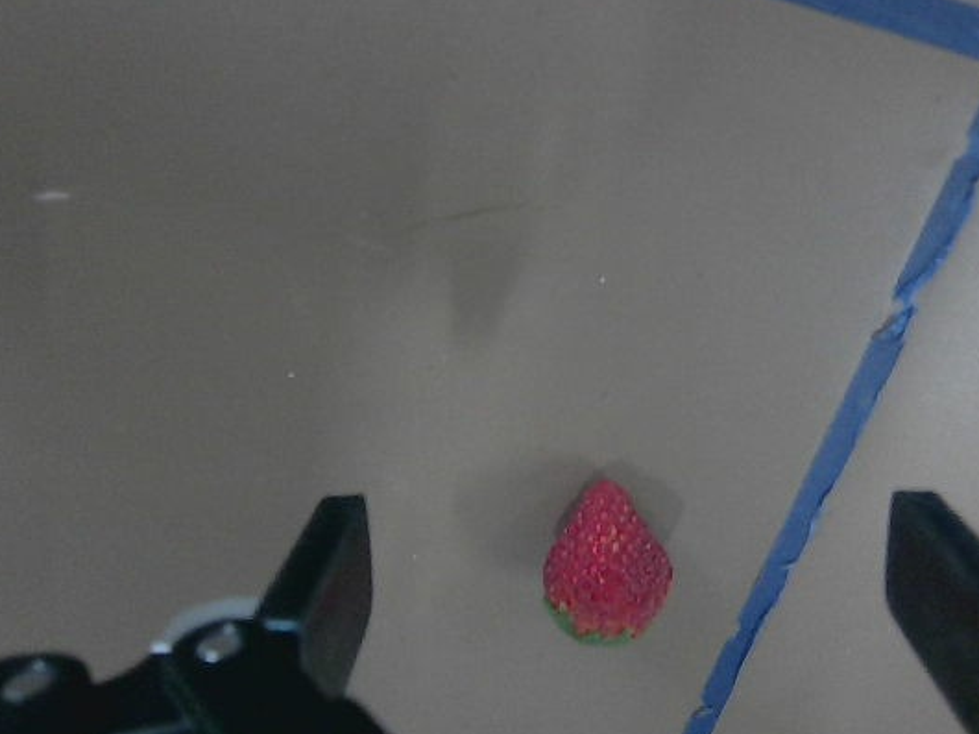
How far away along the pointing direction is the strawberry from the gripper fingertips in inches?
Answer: 1.7 in
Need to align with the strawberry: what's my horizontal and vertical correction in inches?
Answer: Left by 0.1 in, then down by 1.4 in
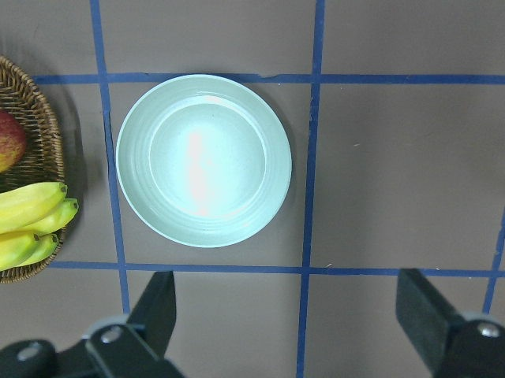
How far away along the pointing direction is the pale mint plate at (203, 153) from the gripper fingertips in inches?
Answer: 10.9 in
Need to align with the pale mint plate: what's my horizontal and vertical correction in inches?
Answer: Left by 3.2 in, then up by 0.8 in
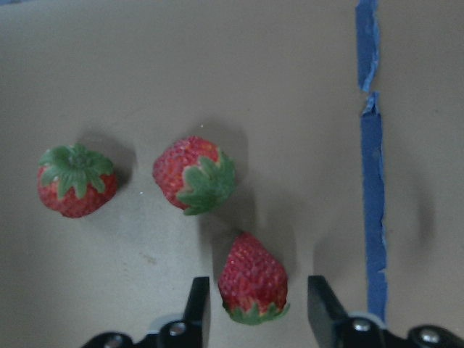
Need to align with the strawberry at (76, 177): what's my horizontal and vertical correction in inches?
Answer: Left by 3.0 in, then up by 2.3 in
